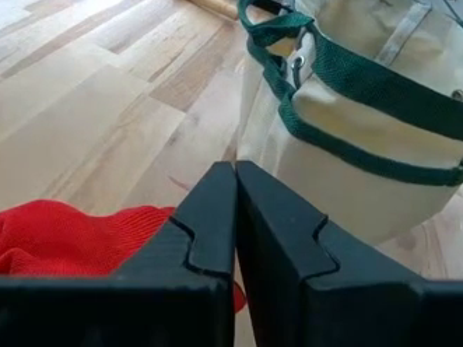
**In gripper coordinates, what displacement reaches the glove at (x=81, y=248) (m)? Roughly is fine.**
0.06 m to the left, then 0.06 m down, then 0.06 m forward.

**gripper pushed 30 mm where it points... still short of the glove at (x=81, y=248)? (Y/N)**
Y

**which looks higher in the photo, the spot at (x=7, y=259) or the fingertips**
The fingertips.

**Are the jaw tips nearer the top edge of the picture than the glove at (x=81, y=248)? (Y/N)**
Y.

